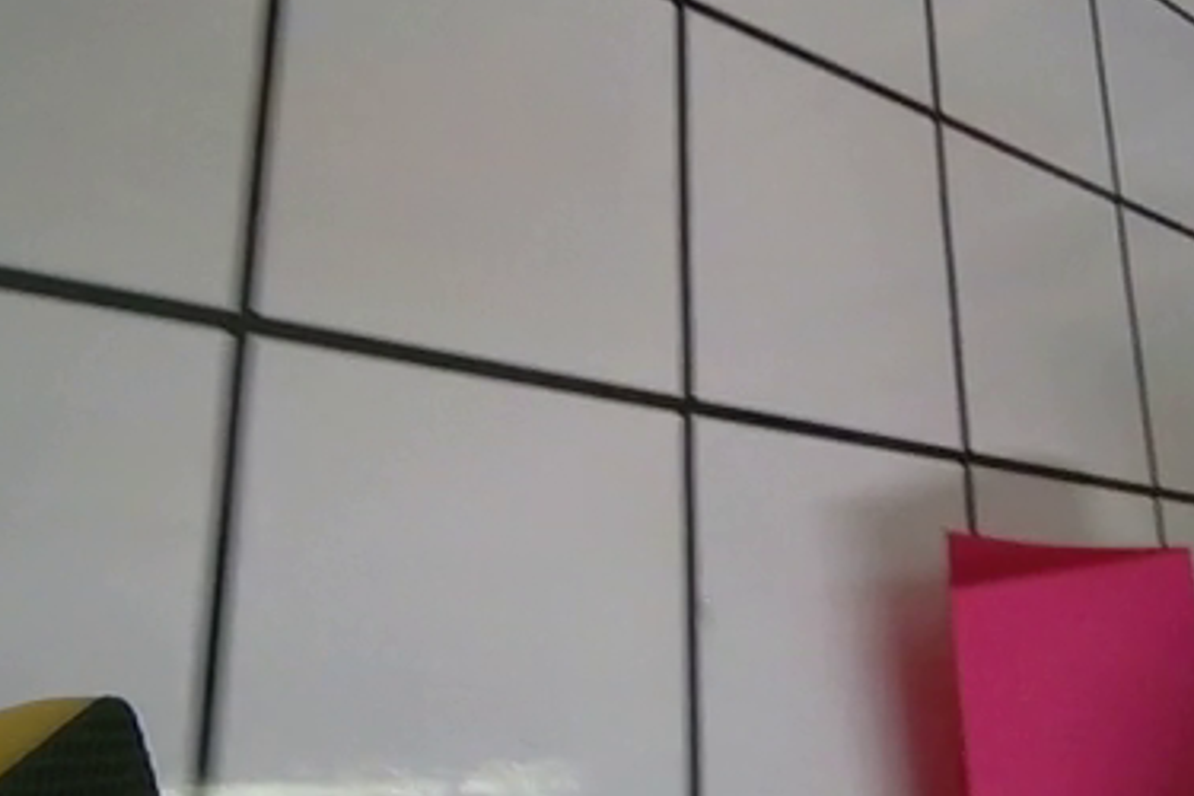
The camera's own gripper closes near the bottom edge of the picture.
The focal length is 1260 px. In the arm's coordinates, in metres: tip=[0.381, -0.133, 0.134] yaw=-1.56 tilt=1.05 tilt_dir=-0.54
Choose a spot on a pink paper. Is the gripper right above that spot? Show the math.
Pink paper: at (1100, 772)
Where the gripper would land: (107, 771)
Offset right in the image ≈ 0.212 m
Offset up in the image ≈ 0.002 m
Image right, in the arm's axes = (cos(yaw), sin(yaw)) = (cos(-1.56), sin(-1.56)) = (0.011, -1.000)
Image up, in the arm's axes = (-sin(yaw), cos(yaw)) = (1.000, 0.011)
Move = offset right * image right + offset up * image up = 0.212 * (0.011, -1.000) + 0.002 * (1.000, 0.011) = (0.004, -0.212) m
Goal = tip + move = (0.381, -0.133) + (0.004, -0.212) = (0.385, -0.345) m
Distance to move = sqrt(0.004^2 + (-0.212)^2) = 0.212 m
Lined up (within 0.02 m)? 0.212 >= 0.02, so no
